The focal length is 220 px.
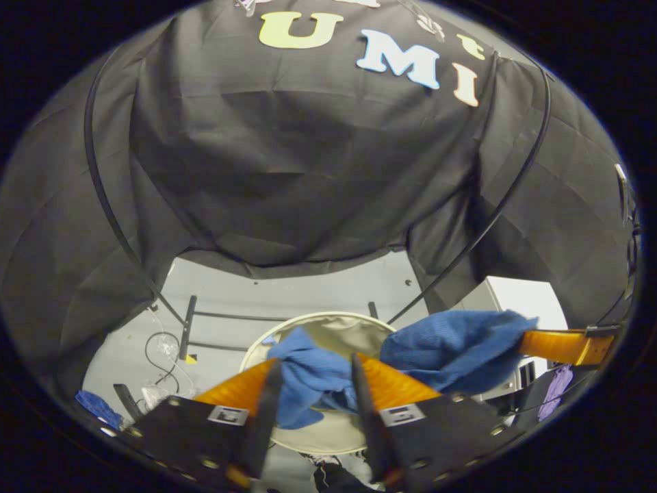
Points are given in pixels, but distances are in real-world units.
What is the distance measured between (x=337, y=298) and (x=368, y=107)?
989 millimetres

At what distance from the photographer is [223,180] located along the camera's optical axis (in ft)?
2.544

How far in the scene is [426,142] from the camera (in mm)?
753

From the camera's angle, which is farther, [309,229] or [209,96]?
[309,229]

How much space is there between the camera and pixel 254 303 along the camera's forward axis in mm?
951

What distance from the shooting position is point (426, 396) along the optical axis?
0.272 feet

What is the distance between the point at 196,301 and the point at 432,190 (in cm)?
129.9

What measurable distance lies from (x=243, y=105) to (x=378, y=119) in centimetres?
48.8

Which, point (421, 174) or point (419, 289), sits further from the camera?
point (419, 289)

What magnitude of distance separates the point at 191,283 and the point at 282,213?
0.628 metres

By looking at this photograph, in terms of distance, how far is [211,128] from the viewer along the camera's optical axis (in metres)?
0.600

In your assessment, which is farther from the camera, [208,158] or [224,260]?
[224,260]

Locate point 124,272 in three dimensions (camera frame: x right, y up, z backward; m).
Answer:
(-0.863, -0.119, -0.616)

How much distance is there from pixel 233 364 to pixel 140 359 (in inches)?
18.19

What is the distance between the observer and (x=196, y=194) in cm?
79.7

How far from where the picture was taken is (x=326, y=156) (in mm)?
778

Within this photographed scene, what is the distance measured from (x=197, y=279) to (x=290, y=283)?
19.71 inches

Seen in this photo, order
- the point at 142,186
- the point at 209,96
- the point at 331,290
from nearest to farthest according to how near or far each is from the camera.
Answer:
the point at 209,96, the point at 142,186, the point at 331,290

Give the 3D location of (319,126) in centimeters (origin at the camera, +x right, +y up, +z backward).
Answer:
(-2.3, 49.2, -67.9)

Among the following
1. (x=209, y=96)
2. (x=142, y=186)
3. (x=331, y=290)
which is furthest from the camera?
(x=331, y=290)

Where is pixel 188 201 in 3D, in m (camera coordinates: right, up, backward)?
(-0.618, 0.234, -0.812)

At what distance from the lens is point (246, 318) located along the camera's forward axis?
861 mm

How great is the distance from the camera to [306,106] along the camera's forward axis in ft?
2.004
